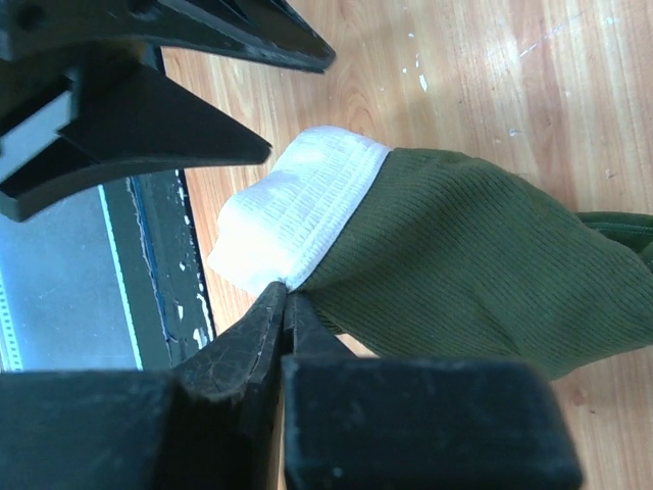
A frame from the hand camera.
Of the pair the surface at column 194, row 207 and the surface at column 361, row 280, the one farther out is the surface at column 194, row 207.
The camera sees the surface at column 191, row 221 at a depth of 0.369 metres.
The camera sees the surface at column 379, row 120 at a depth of 0.255 metres.
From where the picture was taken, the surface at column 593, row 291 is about 0.150 metres away.
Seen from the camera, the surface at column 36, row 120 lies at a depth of 0.162 metres.
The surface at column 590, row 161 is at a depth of 0.201 metres.
